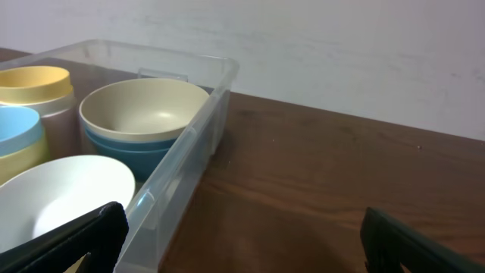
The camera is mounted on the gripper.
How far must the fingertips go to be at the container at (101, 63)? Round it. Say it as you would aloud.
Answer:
forty-four centimetres
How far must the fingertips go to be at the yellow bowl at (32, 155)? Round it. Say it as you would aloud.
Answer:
twenty-six centimetres
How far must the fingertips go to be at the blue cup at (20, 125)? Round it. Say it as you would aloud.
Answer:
twenty-eight centimetres
